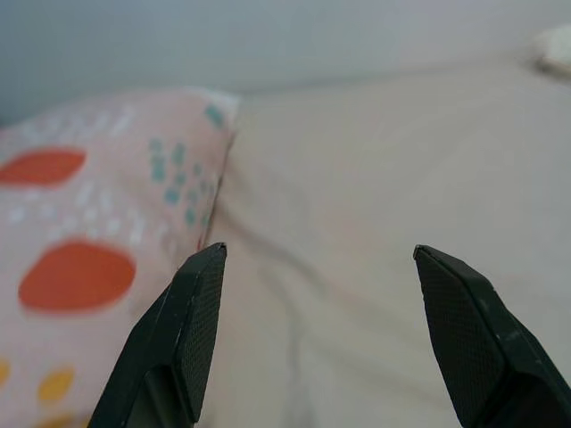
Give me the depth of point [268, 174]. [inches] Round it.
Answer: It's 22 inches away.
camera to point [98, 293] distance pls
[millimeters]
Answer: About 214 millimeters.
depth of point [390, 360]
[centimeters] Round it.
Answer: Somewhere near 31 centimeters.
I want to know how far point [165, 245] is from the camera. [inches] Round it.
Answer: It's 11 inches away.
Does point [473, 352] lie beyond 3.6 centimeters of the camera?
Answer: Yes.
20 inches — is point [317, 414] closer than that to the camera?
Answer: Yes.
